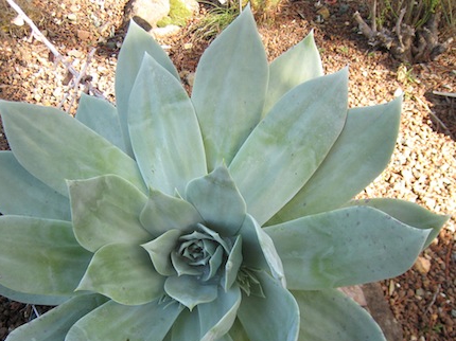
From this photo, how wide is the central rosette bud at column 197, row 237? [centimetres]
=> roughly 9 centimetres
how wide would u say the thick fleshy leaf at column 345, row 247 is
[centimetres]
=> roughly 6 centimetres
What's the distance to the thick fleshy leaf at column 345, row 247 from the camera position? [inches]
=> roughly 23 inches
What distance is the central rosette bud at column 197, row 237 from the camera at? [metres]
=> roughly 0.61 metres
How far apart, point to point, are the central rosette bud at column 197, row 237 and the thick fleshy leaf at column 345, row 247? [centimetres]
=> roughly 12 centimetres
